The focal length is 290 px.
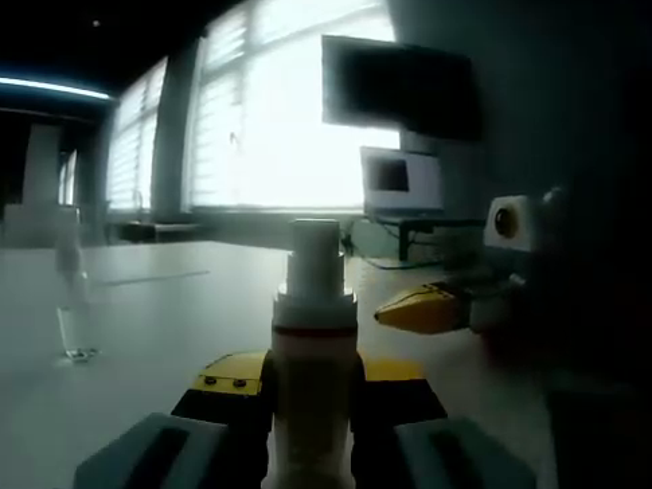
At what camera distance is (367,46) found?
33.57 inches

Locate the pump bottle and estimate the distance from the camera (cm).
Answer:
[309, 375], 8.8 cm

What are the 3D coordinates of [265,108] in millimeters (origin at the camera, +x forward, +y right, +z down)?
(1721, -392, -910)

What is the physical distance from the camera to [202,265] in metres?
0.638

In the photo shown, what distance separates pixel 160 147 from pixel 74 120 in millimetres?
2984

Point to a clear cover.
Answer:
(73, 308)

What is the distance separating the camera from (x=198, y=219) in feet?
6.685

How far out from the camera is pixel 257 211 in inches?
67.34

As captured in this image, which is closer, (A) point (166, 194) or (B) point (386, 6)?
(B) point (386, 6)

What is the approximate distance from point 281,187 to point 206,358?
1554 mm

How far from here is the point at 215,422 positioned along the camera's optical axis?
62 millimetres

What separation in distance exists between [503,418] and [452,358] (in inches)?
3.61

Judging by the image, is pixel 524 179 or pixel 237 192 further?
pixel 237 192

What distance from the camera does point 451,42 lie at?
97.4 cm

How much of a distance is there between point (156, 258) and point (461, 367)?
30.26 inches

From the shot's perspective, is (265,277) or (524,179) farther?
(524,179)

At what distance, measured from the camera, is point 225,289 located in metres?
0.438

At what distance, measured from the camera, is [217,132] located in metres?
1.969

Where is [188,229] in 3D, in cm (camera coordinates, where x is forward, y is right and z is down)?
(180.7, -94.1, -10.1)
